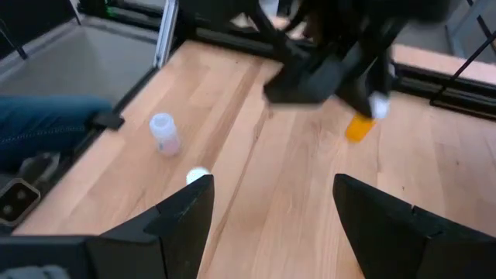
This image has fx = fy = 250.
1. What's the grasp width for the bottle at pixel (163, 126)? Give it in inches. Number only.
1.2
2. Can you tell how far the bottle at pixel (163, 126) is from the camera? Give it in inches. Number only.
12.9
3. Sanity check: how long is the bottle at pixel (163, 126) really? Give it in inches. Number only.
2.6
